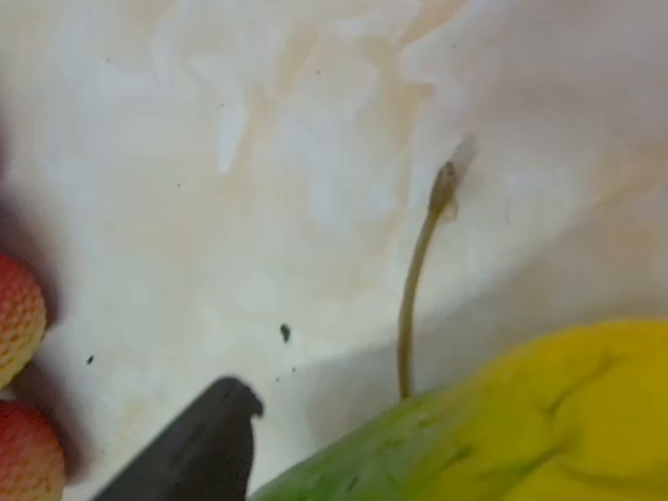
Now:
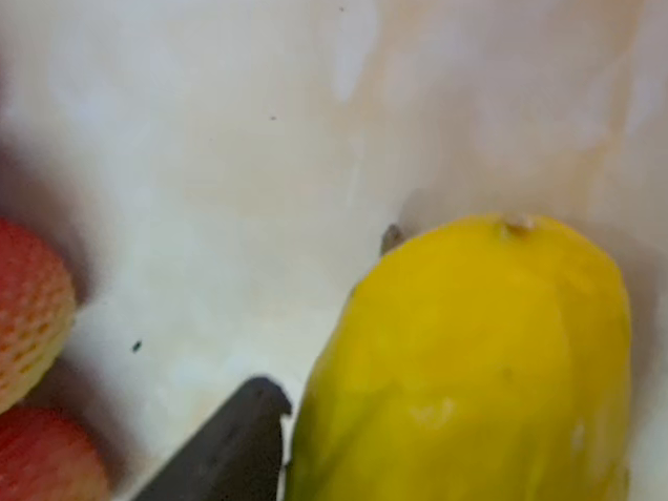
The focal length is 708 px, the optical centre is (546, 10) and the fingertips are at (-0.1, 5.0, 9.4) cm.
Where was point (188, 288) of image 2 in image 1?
[124, 316]
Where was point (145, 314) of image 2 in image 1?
[96, 335]
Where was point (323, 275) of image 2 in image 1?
[211, 311]
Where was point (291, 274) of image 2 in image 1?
[190, 309]
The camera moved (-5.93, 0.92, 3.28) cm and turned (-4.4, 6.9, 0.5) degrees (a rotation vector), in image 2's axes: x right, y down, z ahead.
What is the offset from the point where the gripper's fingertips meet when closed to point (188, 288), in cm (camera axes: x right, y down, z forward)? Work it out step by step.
In image 1: (124, 316)
Lens distortion: small
Corrected for the turn = (124, 316) rotated by (4.4, -6.9, -0.5) degrees = (18, 280)
Shift in x = 18 − 188 = -170 px
Pixels from centre = 18 − 546 = -528 px
Depth = (focal length × move right − pixels from centre × move ahead) / shift = (708 × (-5.93) − (-528) × 3.28) / (-170) = (-4198.44 − (-1731.84)) / (-170) = -2466.6 / (-170) = 14.5 cm
Right of the camera ≈ -7.4 cm
Down from the camera ≈ 5.3 cm
Offset = (right, down, depth) − fingertips = (-7.4, 5.3, 14.5) − (-0.1, 5.0, 9.4) = (-7.3, 0.3, 5.1) cm
Between the fingers? no
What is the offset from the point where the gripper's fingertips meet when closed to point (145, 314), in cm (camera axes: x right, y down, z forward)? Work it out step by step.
In image 1: (96, 335)
Lens distortion: small
Corrected for the turn = (96, 335) rotated by (4.4, -6.9, -0.5) degrees = (-13, 301)
Shift in x = -13 − 145 = -158 px
Pixels from centre = -13 − 546 = -559 px
Depth = (focal length × move right − pixels from centre × move ahead) / shift = (708 × (-5.93) − (-559) × 3.28) / (-158) = (-4198.44 − (-1833.52)) / (-158) = -2364.92 / (-158) = 15.0 cm
Right of the camera ≈ -8.5 cm
Down from the camera ≈ 6.0 cm
Offset = (right, down, depth) − fingertips = (-8.5, 6.0, 15.0) − (-0.1, 5.0, 9.4) = (-8.4, 1.0, 5.6) cm
Between the fingers? no
